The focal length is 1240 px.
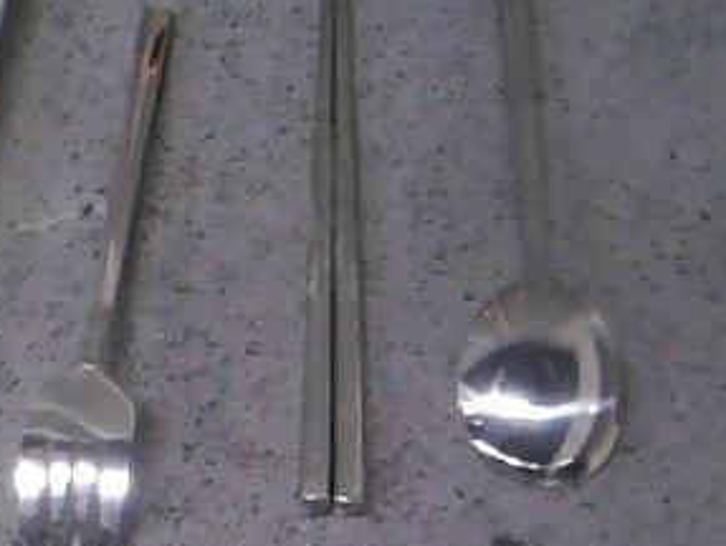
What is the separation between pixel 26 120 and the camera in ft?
1.093

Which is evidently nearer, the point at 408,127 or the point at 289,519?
the point at 289,519

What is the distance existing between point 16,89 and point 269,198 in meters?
0.080

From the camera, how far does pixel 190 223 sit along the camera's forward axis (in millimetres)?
314

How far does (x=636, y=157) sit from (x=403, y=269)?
0.074 metres

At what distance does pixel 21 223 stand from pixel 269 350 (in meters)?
0.074

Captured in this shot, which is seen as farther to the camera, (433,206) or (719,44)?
(719,44)

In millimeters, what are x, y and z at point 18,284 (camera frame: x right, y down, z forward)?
(-84, 3, 298)

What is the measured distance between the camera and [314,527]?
0.264 m

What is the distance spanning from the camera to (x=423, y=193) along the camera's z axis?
0.326 meters

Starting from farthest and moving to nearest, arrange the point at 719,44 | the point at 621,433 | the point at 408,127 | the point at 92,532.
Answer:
the point at 719,44 → the point at 408,127 → the point at 621,433 → the point at 92,532

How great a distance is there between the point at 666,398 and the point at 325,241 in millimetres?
88

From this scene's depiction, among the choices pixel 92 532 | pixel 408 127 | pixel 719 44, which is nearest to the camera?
pixel 92 532

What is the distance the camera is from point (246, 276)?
305 mm

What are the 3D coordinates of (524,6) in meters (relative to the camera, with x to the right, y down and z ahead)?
(0.046, -0.077, 0.372)

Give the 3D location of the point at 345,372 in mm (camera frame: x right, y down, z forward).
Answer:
(-4, 23, 288)

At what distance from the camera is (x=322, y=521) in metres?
0.265

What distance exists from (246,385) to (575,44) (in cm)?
14.9

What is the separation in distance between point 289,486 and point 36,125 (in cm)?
12.9

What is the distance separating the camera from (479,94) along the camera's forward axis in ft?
1.149

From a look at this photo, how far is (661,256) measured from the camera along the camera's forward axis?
12.51 inches

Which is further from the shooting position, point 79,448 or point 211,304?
point 211,304

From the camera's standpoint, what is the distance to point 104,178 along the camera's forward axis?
1.057 ft
